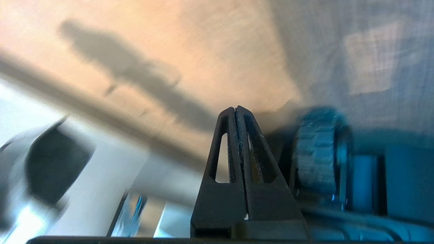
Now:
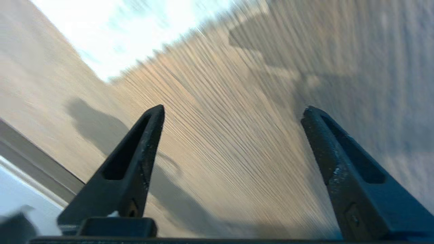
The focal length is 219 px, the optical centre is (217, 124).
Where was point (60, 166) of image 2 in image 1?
[68, 88]
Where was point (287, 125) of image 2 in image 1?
[264, 14]
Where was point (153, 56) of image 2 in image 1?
out of view
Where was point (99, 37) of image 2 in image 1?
out of view
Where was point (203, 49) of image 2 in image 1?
out of view
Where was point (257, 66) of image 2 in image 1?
out of view
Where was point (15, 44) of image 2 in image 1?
out of view
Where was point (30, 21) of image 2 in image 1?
out of view
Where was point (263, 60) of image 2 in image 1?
out of view
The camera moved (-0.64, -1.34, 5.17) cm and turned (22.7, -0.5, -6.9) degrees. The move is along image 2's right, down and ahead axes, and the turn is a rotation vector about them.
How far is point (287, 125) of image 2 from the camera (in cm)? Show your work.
Match in image 1: (264, 14)
Lens distortion: small
Corrected for the turn = (264, 14) rotated by (-22.7, 0.5, 6.9) degrees = (268, 114)
Disparity in x = 268 - 287 = -19 px
Pixels from centre = 268 - 217 = 51 px
Depth = (focal length · move right - pixels from centre · move ahead) / disparity = (219 · (-0.64) - 51 · 5.17) / (-19) = (-140.16 - 263.67) / (-19) = -403.83 / (-19) = 21.3 cm
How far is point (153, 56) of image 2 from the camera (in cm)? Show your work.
Match in image 1: out of view, so can't triangulate
Depth ≈ 21.6 cm
